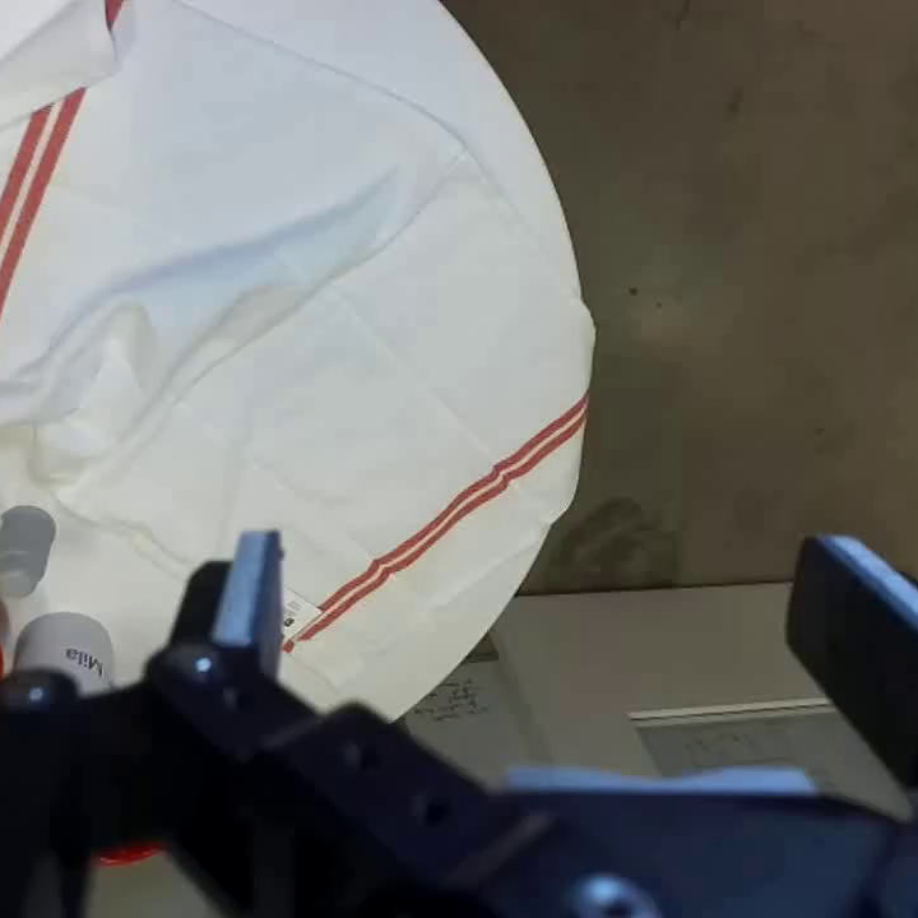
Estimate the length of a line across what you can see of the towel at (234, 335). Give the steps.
Actual size ≈ 40.0 cm
Edge pixels: (129, 541), (364, 84)
Apparent size = √((364 − 129)² + (541 − 84)²) = 514 px
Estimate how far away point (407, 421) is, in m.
0.764
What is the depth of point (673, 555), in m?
1.975
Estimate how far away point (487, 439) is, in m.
0.787
